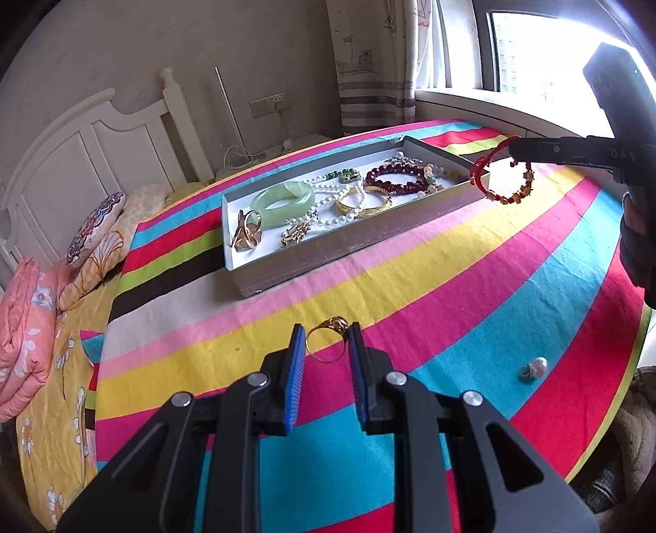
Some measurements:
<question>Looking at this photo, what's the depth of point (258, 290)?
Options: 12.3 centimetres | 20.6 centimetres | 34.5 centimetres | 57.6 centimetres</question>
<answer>20.6 centimetres</answer>
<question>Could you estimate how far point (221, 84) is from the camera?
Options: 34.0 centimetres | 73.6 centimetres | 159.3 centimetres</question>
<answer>73.6 centimetres</answer>
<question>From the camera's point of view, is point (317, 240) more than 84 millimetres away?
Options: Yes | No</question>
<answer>Yes</answer>
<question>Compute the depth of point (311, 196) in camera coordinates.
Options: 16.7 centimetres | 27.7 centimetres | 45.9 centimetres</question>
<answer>27.7 centimetres</answer>
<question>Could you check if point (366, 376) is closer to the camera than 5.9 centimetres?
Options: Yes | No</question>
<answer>No</answer>
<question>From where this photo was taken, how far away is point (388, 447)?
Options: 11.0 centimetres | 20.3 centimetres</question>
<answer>11.0 centimetres</answer>
